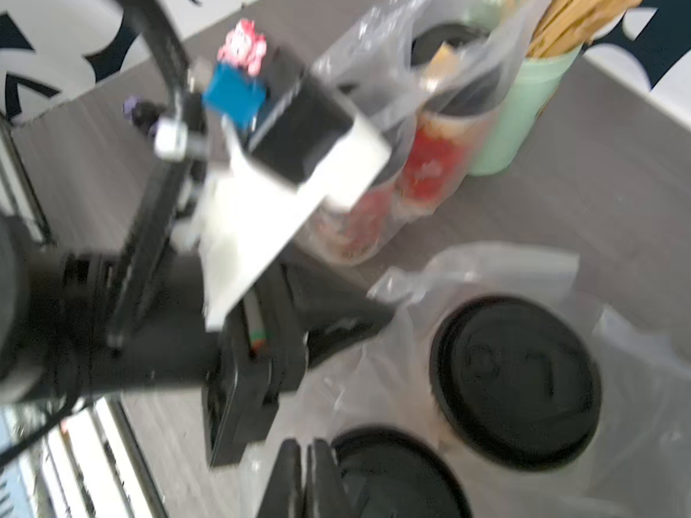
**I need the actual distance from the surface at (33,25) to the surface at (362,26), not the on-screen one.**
52 cm

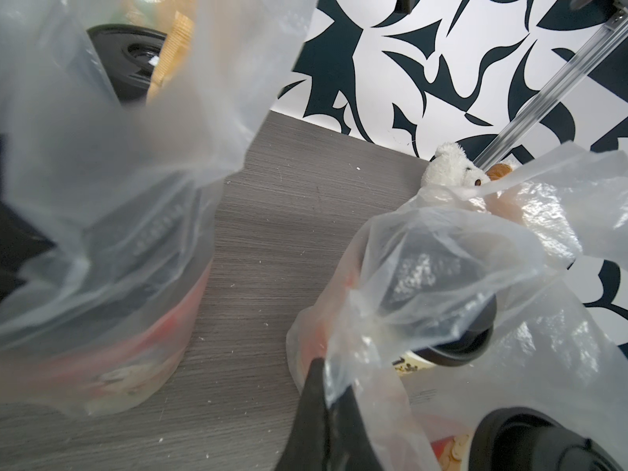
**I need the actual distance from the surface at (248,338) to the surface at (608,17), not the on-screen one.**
89 cm

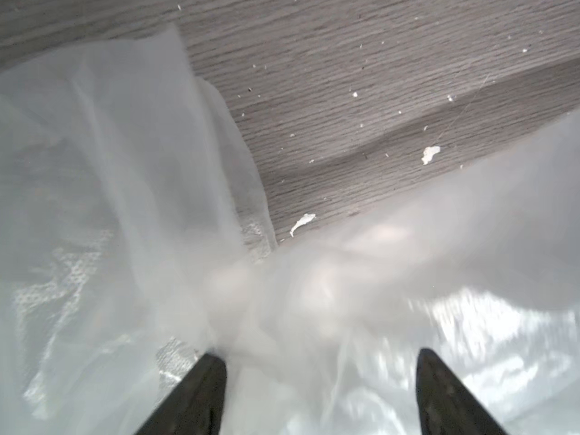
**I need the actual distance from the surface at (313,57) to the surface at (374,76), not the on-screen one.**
3 cm

